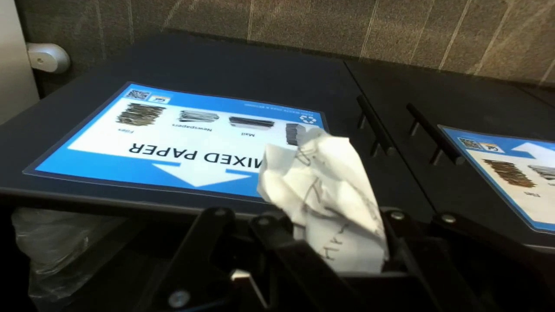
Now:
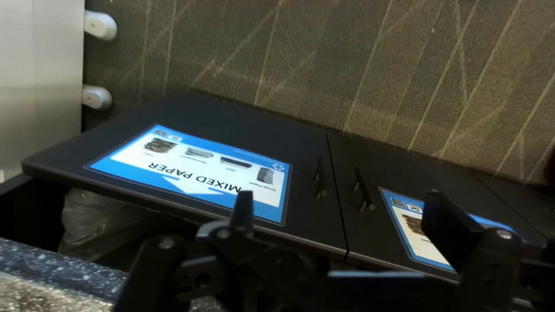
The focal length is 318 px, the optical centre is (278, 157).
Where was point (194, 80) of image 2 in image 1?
[167, 17]
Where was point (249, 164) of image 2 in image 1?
[271, 122]
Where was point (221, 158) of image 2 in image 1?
[230, 120]
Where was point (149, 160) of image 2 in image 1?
[129, 141]
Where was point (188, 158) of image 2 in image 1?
[185, 127]
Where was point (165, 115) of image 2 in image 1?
[139, 67]
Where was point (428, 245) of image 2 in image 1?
[540, 202]
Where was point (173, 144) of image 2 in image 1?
[159, 109]
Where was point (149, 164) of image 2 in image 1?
[130, 147]
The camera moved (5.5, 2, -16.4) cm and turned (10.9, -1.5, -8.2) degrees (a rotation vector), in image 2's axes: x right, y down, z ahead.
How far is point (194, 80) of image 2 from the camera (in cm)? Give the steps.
Match in image 1: (167, 17)
Lens distortion: small
Corrected for the turn = (167, 17) rotated by (-10.9, 1.5, 8.2) degrees = (198, 73)
Shift in y = 73 - 80 = -7 px, too small to triangulate
Depth ~ 103.6 cm
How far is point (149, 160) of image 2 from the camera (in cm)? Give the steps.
Match in image 1: (129, 141)
Lens distortion: small
Corrected for the turn = (129, 141) rotated by (-10.9, 1.5, 8.2) degrees = (138, 181)
Shift in y = 181 - 160 = 21 px
Pixels from centre = 181 - 157 = 24 px
Depth = (focal length * move down - pixels from centre * move ahead) / shift = (318 * 2 - 24 * (-16.4)) / 21 = (636 - (-393.6)) / 21 = 1029.6 / 21 = 49.0 cm
